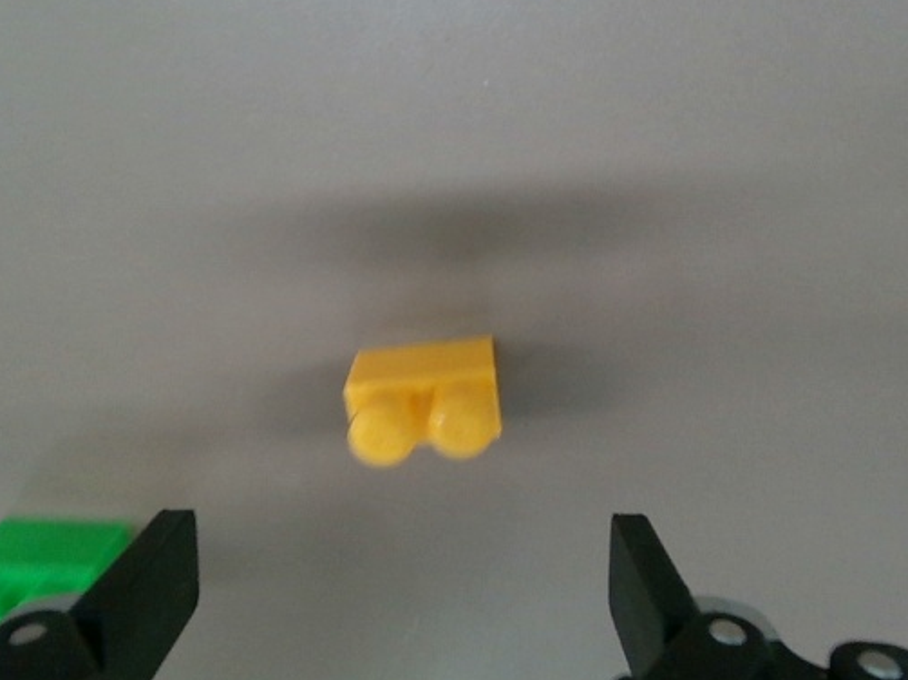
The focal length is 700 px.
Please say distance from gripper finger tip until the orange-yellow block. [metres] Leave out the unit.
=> 0.123
